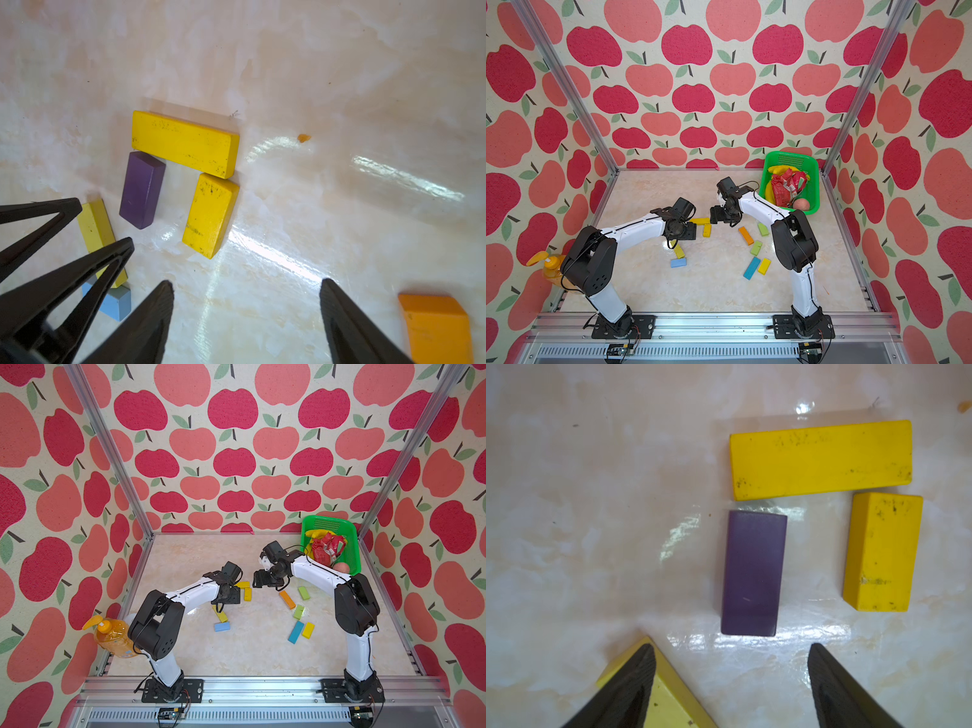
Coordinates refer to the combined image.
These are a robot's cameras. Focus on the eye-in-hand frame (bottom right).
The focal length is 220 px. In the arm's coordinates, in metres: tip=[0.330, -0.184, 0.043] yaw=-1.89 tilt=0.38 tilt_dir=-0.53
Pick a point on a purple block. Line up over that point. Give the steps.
Purple block: at (751, 572)
Going straight down, the gripper lands at: (732, 633)
Offset right in the picture ≈ 0.010 m
Offset up in the picture ≈ 0.031 m
Picture right, in the arm's axes = (cos(yaw), sin(yaw)) = (cos(-1.89), sin(-1.89)) = (-0.314, -0.949)
Picture up, in the arm's axes = (-sin(yaw), cos(yaw)) = (0.949, -0.314)
Move = offset right × picture right + offset up × picture up = 0.010 × (-0.314, -0.949) + 0.031 × (0.949, -0.314) = (0.026, -0.019) m
New position = tip + move = (0.330, -0.184) + (0.026, -0.019) = (0.356, -0.203) m
Distance to move = √(0.026² + (-0.019)²) = 0.032 m
Already lined up (within 0.02 m)? 0.032 ≥ 0.02, so no
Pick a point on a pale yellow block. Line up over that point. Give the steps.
Pale yellow block: at (669, 703)
Going straight down, the gripper lands at: (732, 633)
Offset right in the picture ≈ -0.033 m
Offset up in the picture ≈ -0.035 m
Picture right, in the arm's axes = (cos(yaw), sin(yaw)) = (cos(-1.89), sin(-1.89)) = (-0.314, -0.949)
Picture up, in the arm's axes = (-sin(yaw), cos(yaw)) = (0.949, -0.314)
Move = offset right × picture right + offset up × picture up = -0.033 × (-0.314, -0.949) + (-0.035) × (0.949, -0.314) = (-0.023, 0.042) m
New position = tip + move = (0.330, -0.184) + (-0.023, 0.042) = (0.307, -0.142) m
Distance to move = √((-0.023)² + 0.042²) = 0.048 m
Already lined up (within 0.02 m)? 0.048 ≥ 0.02, so no
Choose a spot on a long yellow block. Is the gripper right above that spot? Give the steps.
Long yellow block: at (821, 458)
Going straight down, the gripper lands at: (732, 633)
Offset right in the picture ≈ 0.044 m
Offset up in the picture ≈ 0.083 m
Picture right, in the arm's axes = (cos(yaw), sin(yaw)) = (cos(-1.89), sin(-1.89)) = (-0.314, -0.949)
Picture up, in the arm's axes = (-sin(yaw), cos(yaw)) = (0.949, -0.314)
Move = offset right × picture right + offset up × picture up = 0.044 × (-0.314, -0.949) + 0.083 × (0.949, -0.314) = (0.065, -0.068) m
New position = tip + move = (0.330, -0.184) + (0.065, -0.068) = (0.395, -0.252) m
Distance to move = √(0.065² + (-0.068)²) = 0.094 m
Lined up (within 0.02 m)? 0.094 ≥ 0.02, so no
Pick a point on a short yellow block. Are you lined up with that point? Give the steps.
Short yellow block: at (883, 550)
Going straight down, the gripper lands at: (732, 633)
Offset right in the picture ≈ 0.079 m
Offset up in the picture ≈ 0.040 m
Picture right, in the arm's axes = (cos(yaw), sin(yaw)) = (cos(-1.89), sin(-1.89)) = (-0.314, -0.949)
Picture up, in the arm's axes = (-sin(yaw), cos(yaw)) = (0.949, -0.314)
Move = offset right × picture right + offset up × picture up = 0.079 × (-0.314, -0.949) + 0.040 × (0.949, -0.314) = (0.013, -0.088) m
New position = tip + move = (0.330, -0.184) + (0.013, -0.088) = (0.343, -0.272) m
Distance to move = √(0.013² + (-0.088)²) = 0.089 m
Lined up (within 0.02 m)? 0.089 ≥ 0.02, so no
